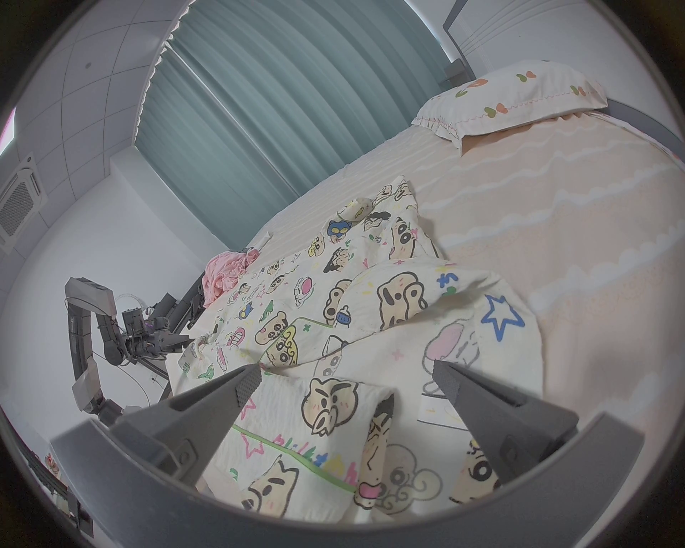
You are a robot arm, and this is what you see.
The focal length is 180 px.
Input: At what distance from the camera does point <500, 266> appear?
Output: About 10.5cm
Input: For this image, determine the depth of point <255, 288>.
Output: About 42.4cm
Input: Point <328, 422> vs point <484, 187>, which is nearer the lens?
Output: Point <328, 422>
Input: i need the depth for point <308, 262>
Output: About 31.3cm
